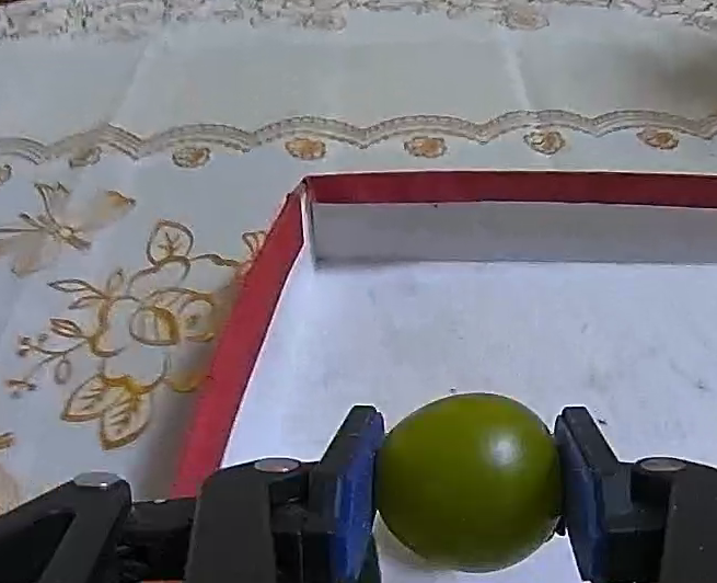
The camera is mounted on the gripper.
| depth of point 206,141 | 14.8 inches |
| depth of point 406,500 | 5.3 inches |
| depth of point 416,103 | 15.4 inches |
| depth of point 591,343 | 10.1 inches |
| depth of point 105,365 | 10.5 inches |
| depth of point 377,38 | 17.7 inches |
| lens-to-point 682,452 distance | 8.7 inches |
